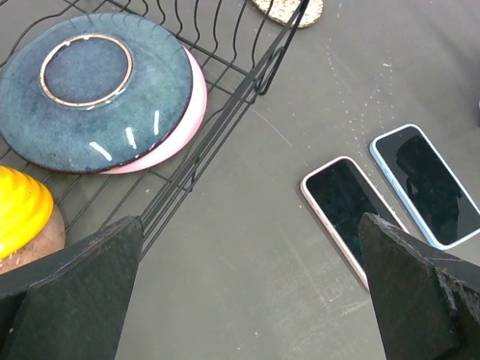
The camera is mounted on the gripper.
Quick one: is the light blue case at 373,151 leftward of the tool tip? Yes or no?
no

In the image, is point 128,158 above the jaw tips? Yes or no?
Yes.

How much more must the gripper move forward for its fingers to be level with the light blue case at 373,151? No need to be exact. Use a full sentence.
Depth-wise, along the approach, the light blue case at 373,151 lies in front of the fingers by 9 in.

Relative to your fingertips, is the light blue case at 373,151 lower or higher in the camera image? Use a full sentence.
The light blue case at 373,151 is higher in the camera image.

